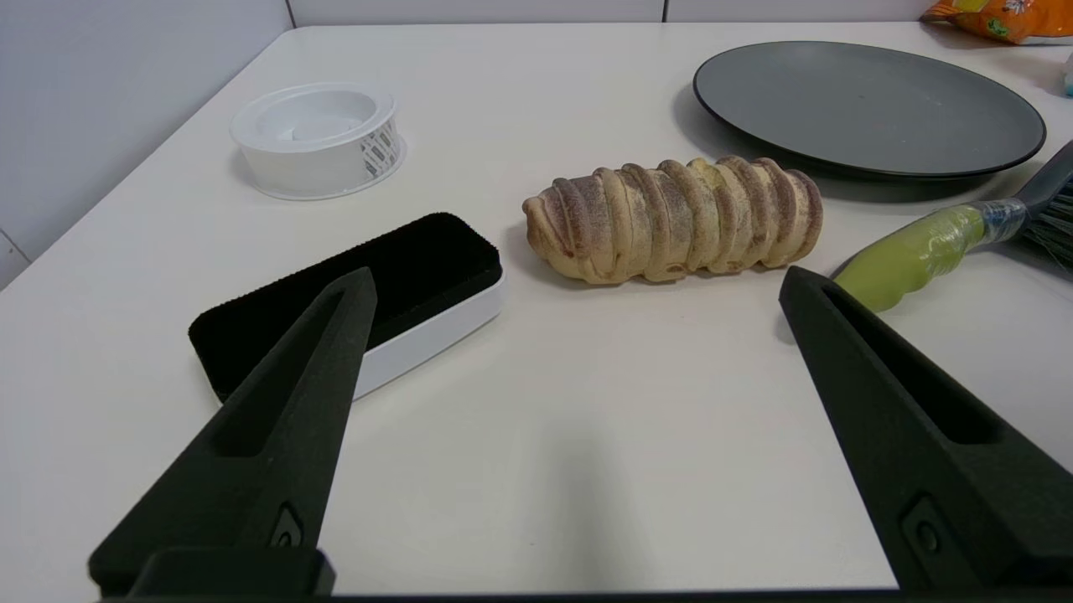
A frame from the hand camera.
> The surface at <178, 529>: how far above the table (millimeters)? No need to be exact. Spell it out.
One hundred sixteen millimetres.
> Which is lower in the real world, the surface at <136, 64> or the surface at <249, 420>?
The surface at <136, 64>.
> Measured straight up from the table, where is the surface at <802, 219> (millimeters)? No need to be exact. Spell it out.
Thirty-one millimetres.
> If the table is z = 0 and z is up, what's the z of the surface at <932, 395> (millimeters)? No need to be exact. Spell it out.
One hundred nine millimetres.
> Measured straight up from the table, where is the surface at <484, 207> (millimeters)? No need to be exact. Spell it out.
Zero millimetres.
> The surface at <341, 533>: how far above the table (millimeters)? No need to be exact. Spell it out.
Zero millimetres.
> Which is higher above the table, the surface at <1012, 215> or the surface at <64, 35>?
The surface at <64, 35>.
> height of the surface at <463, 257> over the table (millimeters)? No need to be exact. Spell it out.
Thirty-four millimetres.
